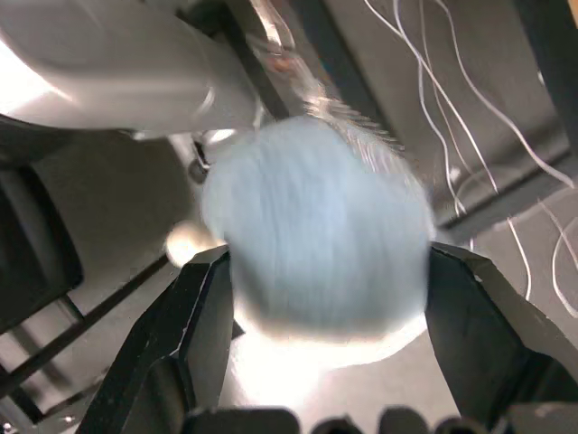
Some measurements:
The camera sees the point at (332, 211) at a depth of 0.092 m.
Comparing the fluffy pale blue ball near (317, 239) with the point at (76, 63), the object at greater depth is the point at (76, 63).
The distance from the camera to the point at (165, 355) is 0.062 m.
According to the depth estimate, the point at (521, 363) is 0.062 m from the camera.
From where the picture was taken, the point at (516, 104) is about 0.696 m away.
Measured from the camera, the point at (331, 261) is 0.091 m away.
